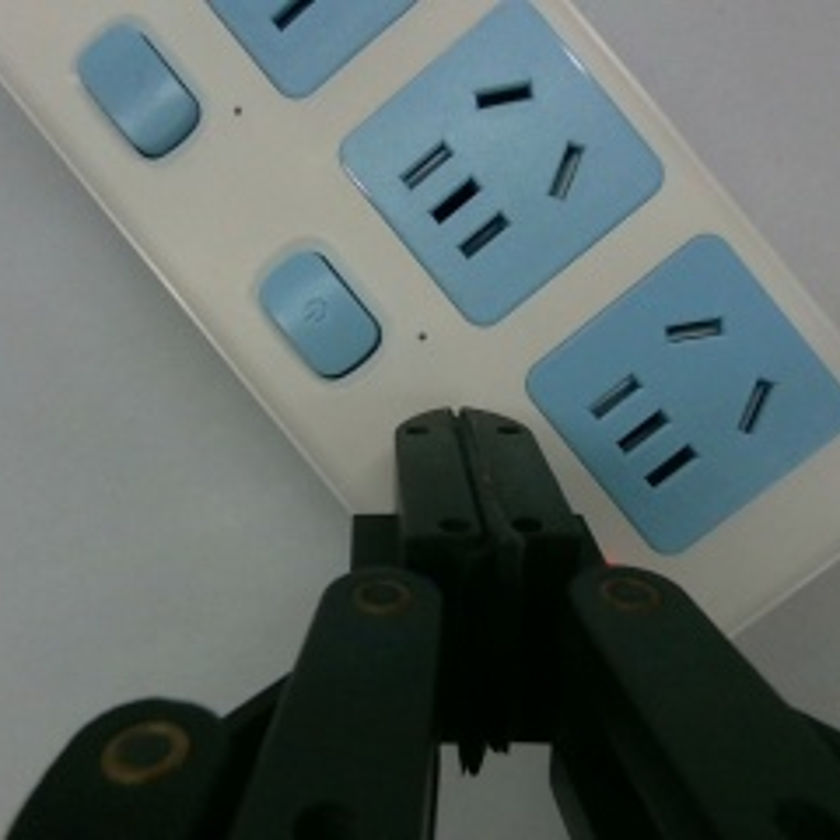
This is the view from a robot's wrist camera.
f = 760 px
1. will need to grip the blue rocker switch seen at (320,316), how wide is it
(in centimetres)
1.2 centimetres
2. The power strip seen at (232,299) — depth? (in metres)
0.112 metres
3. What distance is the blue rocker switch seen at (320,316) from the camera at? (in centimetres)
10.9 centimetres
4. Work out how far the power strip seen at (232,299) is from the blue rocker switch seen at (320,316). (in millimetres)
14 millimetres
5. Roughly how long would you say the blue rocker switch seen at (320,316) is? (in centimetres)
1.9 centimetres
